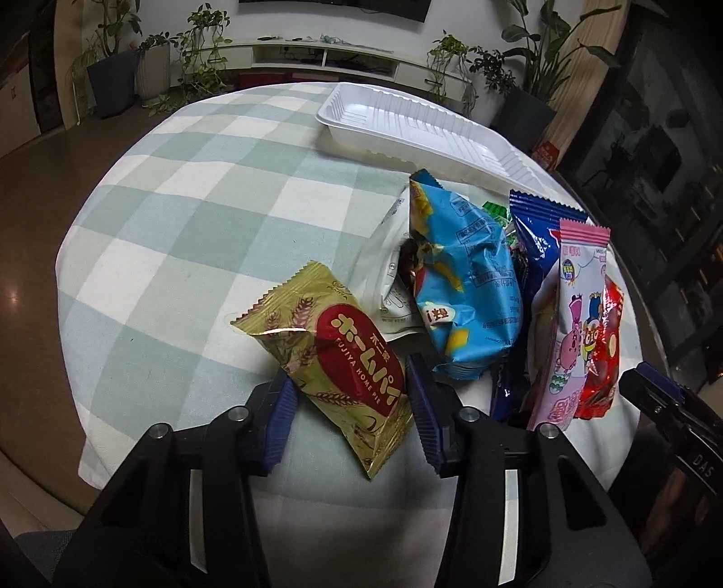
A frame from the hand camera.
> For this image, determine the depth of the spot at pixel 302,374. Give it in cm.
10.1 centimetres
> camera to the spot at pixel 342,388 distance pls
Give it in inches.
4.0 inches
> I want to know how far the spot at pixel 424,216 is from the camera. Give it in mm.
118 millimetres
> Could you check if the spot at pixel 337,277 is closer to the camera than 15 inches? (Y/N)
Y
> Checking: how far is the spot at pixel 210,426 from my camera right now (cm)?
6.7 centimetres
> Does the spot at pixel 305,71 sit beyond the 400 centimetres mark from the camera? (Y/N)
N
